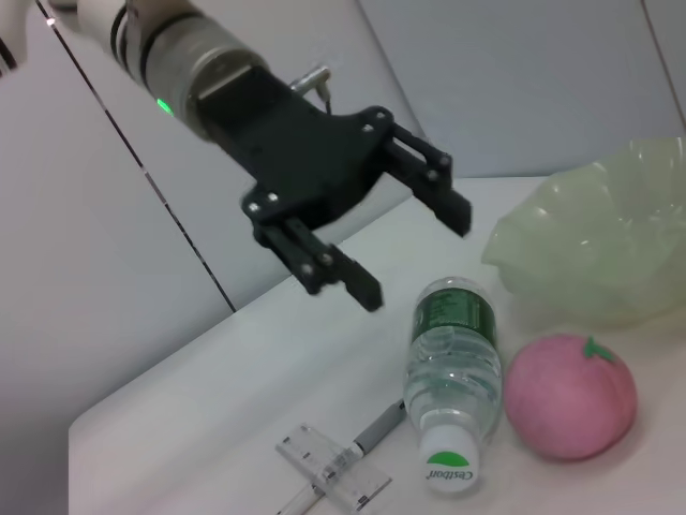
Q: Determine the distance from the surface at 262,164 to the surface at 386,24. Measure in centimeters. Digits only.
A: 57.7
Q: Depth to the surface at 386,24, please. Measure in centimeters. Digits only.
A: 84.1
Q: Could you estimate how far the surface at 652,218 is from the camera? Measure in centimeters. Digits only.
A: 51.6
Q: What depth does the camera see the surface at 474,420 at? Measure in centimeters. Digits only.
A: 35.3
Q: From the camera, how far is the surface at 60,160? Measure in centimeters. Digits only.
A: 77.4
